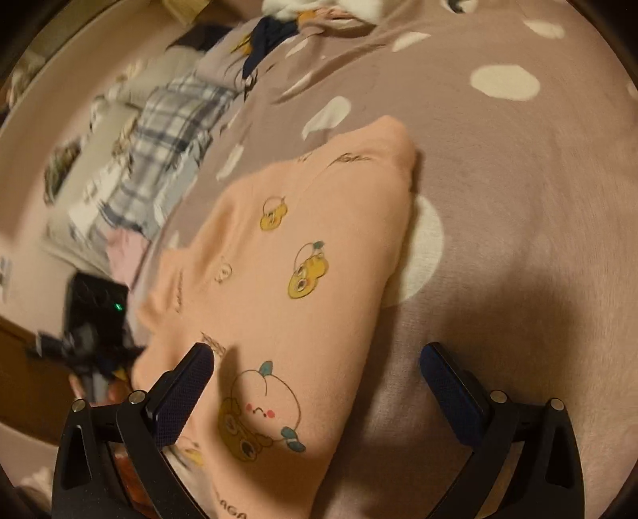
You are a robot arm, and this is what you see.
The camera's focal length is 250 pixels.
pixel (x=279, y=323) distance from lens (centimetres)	9.8
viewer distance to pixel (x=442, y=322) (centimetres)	9.1
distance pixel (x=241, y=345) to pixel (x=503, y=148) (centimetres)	17.4
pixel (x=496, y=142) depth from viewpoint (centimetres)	9.7
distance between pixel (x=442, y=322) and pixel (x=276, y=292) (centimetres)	7.3
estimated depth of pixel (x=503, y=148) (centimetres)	9.4
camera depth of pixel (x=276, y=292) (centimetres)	10.7
